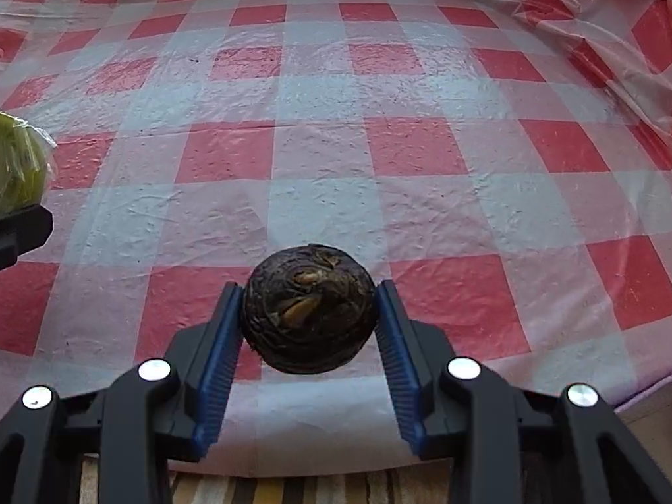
Any idea how wide the small dark brown ball-shaped fruit at (311, 311) is?
A) 2cm
B) 1cm
C) 4cm
C)
the depth at the small dark brown ball-shaped fruit at (311, 311)?
A) 10cm
B) 21cm
A)
